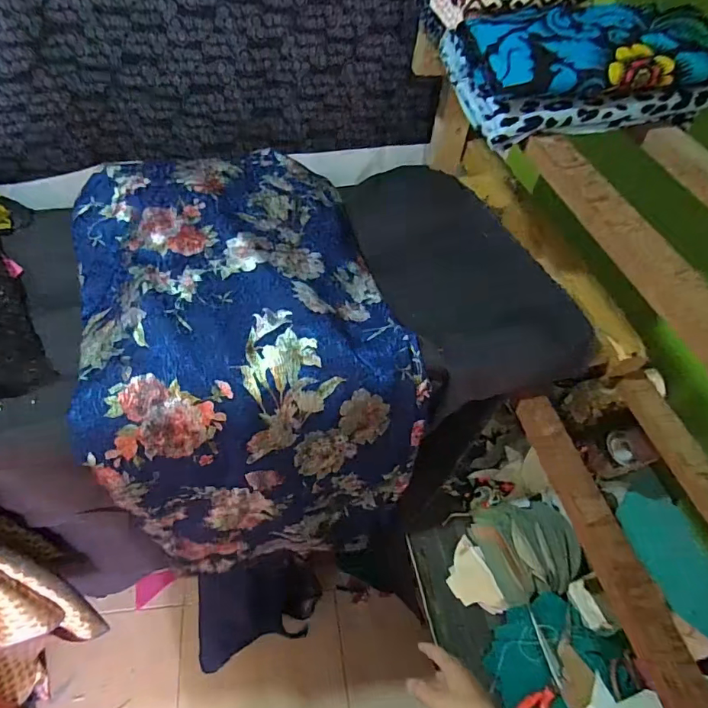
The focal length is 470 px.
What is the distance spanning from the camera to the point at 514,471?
0.773 meters

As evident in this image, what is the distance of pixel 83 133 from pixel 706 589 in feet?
4.120

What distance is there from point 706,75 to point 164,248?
648 millimetres

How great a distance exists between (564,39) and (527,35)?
0.039 metres

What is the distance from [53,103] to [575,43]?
808mm

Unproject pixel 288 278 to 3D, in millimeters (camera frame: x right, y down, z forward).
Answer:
(-88, -96, 598)

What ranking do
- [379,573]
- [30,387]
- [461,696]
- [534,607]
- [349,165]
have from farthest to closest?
[379,573] → [349,165] → [534,607] → [30,387] → [461,696]

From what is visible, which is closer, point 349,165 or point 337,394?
point 337,394

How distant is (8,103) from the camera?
0.745 metres

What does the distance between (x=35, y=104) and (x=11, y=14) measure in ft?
0.422

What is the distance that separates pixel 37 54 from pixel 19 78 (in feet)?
0.165

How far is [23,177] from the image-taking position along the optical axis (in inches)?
33.34

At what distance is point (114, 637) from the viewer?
1.062 metres

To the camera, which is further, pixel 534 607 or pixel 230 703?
pixel 230 703

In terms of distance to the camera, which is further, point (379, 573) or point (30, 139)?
point (379, 573)

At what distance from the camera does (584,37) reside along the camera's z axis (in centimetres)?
55.2

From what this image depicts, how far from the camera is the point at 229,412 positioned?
0.507 metres

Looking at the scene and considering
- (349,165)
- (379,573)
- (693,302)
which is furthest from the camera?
(379,573)

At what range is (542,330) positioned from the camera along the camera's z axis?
629 millimetres

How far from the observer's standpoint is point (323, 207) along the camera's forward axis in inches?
29.25

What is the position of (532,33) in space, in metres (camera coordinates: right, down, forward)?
(0.194, -0.355, 0.557)

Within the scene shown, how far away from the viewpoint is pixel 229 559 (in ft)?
2.455

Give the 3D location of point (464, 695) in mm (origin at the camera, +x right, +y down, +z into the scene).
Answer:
(109, 347, 474)
